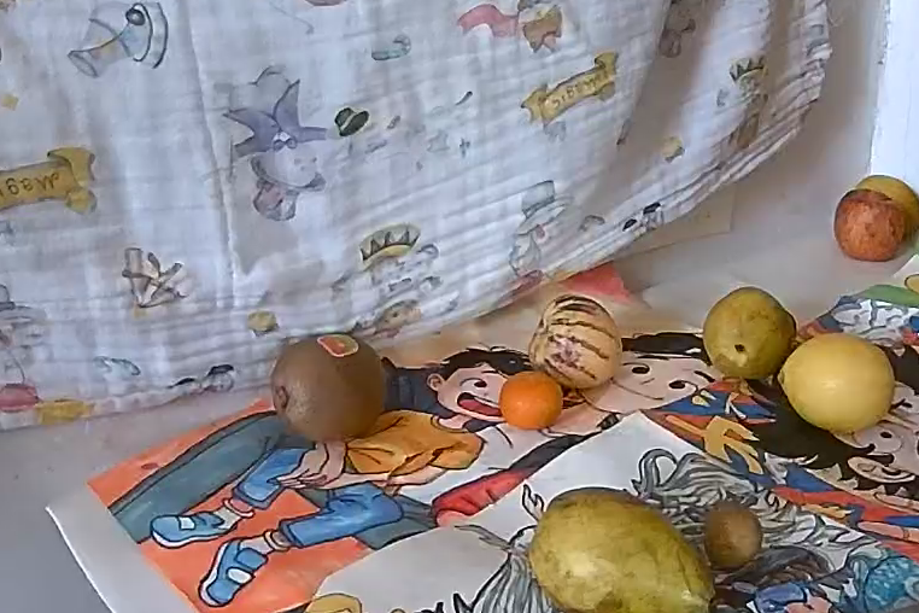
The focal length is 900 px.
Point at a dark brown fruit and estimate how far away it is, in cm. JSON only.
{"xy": [331, 383], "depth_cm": 43.8}
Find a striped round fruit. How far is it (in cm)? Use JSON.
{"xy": [578, 344], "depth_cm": 49.8}
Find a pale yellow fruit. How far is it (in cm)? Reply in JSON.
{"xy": [840, 383], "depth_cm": 47.1}
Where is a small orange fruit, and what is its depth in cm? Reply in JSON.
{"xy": [531, 398], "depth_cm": 47.4}
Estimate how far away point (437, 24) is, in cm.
42.0
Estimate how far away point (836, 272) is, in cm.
71.5
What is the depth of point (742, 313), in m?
0.516
